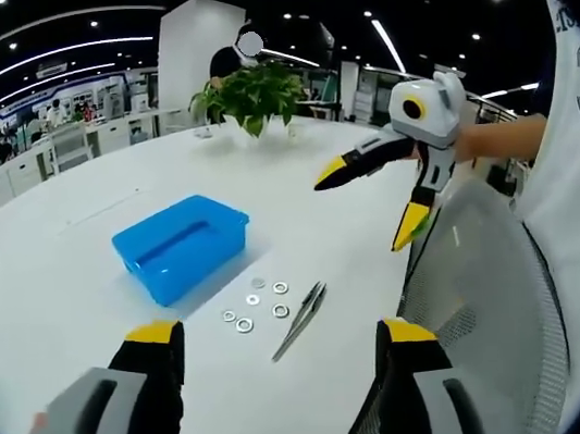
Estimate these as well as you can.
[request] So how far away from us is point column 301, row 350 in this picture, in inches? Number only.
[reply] 8.0
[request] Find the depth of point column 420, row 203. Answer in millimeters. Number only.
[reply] 200
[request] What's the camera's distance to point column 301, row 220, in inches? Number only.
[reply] 16.5
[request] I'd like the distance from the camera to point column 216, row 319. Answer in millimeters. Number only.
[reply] 224
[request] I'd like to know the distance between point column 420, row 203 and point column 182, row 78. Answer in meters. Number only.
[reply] 3.493
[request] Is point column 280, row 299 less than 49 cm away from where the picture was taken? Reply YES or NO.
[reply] YES
